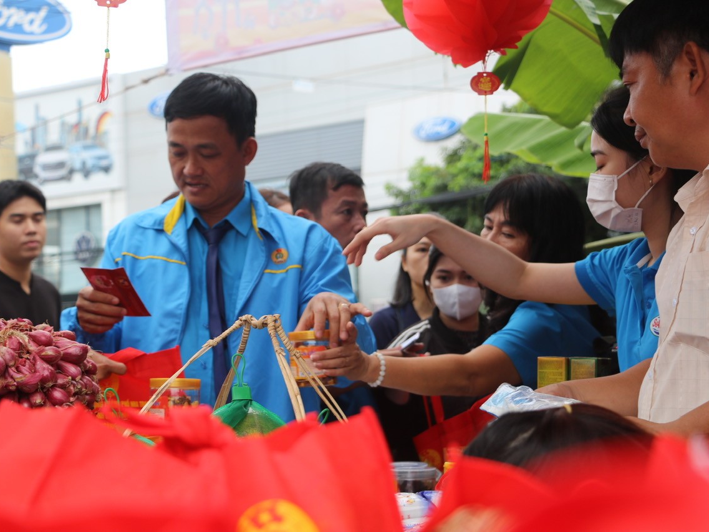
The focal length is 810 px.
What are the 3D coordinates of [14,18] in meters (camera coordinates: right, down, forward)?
(-2.72, -1.98, 6.43)

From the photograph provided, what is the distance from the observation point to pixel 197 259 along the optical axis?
2759mm

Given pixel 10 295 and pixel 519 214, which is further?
pixel 10 295

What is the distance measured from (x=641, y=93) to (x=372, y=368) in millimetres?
1090

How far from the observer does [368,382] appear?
245cm

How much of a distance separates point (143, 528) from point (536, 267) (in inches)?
84.6

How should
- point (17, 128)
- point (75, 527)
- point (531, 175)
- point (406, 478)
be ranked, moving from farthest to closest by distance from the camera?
point (17, 128)
point (531, 175)
point (406, 478)
point (75, 527)

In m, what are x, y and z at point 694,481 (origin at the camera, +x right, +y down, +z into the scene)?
(0.25, 0.16, 0.60)

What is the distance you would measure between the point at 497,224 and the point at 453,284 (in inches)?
20.7

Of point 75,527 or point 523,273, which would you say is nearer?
point 75,527

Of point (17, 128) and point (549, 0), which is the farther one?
point (17, 128)

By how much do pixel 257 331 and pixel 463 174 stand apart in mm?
11238

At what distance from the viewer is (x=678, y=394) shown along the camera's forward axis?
1702mm

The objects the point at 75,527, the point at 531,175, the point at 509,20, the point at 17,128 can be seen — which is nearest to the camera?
the point at 75,527

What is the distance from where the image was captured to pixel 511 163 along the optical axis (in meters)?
12.1

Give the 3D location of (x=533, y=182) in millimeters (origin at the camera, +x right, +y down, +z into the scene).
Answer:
(651, -304, 2959)

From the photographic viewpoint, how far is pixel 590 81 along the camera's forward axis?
3773 millimetres

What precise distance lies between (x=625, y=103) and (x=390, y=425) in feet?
4.88

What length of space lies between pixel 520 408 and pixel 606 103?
3.89 feet

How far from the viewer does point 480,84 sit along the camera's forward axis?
9.45 ft

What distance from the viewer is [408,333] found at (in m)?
3.45

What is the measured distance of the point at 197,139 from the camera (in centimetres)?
271

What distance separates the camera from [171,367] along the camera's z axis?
2.22m
